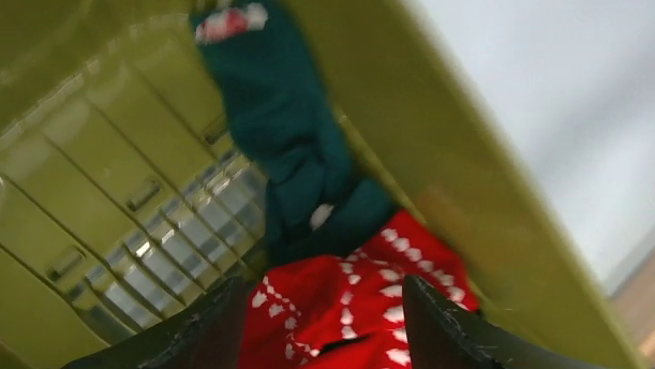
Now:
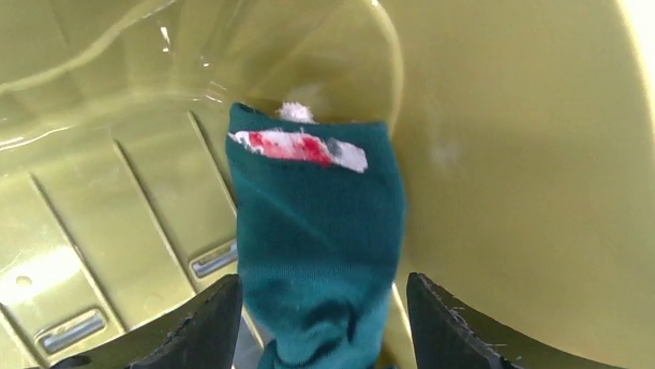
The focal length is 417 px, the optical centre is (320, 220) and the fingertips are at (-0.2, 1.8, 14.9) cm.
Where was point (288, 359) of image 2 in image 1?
[281, 179]
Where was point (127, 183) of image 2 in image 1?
[145, 92]
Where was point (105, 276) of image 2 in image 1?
[153, 158]
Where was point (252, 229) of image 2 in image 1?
[229, 94]
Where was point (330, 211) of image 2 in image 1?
[265, 60]
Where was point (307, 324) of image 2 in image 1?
[282, 151]
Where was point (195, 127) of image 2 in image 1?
[176, 40]
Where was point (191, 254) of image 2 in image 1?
[202, 131]
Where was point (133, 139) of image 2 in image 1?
[141, 62]
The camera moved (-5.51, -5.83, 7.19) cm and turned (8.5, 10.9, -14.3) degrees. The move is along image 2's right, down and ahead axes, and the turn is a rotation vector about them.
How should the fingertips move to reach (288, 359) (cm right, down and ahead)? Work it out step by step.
Same point in image 1: (281, 179)
Lens distortion: small
Without the rotation = (281, 179) rotated by (-8.5, -10.9, 14.3) degrees = (204, 221)
Disparity in y = 221 - 359 = -138 px
Pixels from centre = 221 - 220 = 1 px
Depth = (focal length · move down - pixels from centre · move ahead) / disparity = (417 · (-5.83) - 1 · 7.19) / (-138) = (-2431.11 - 7.19) / (-138) = -2438.3 / (-138) = 17.7 cm
Right of the camera = (x - centre x) · depth / focal length = (288 - 320) · 17.7 / 417 = -1.4 cm
Down from the camera = (y - centre y) · depth / focal length = (359 - 220) · 17.7 / 417 = 5.9 cm
From the fingertips = (right, down, depth) - fingertips = (-1.4, 5.9, 17.7) - (-0.2, 1.8, 14.9) = (-1.2, 4.1, 2.8) cm
Between the fingers? no
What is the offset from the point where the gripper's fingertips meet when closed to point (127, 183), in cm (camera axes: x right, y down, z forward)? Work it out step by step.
Same point in image 1: (145, 92)
Lens distortion: small
Without the rotation = (145, 92) rotated by (-8.5, -10.9, 14.3) degrees = (87, 97)
Disparity in y = 97 - 183 = -86 px
Pixels from centre = 97 - 220 = -123 px
Depth = (focal length · move down - pixels from centre · move ahead) / disparity = (417 · (-5.83) - (-123) · 7.19) / (-86) = (-2431.11 - (-884.37)) / (-86) = -1546.74 / (-86) = 18.0 cm
Right of the camera = (x - centre x) · depth / focal length = (127 - 320) · 18.0 / 417 = -8.3 cm
Down from the camera = (y - centre y) · depth / focal length = (183 - 220) · 18.0 / 417 = -1.6 cm
From the fingertips = (right, down, depth) - fingertips = (-8.3, -1.6, 18.0) - (-0.2, 1.8, 14.9) = (-8.1, -3.4, 3.1) cm
Between the fingers? no
